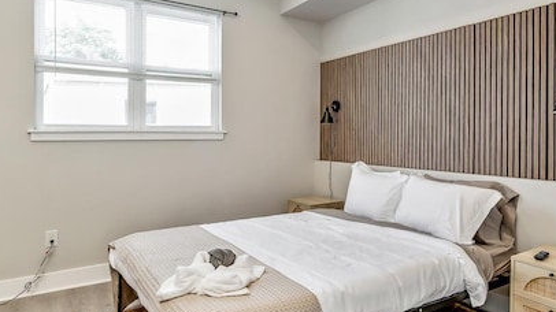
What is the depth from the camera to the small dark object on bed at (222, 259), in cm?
195.8
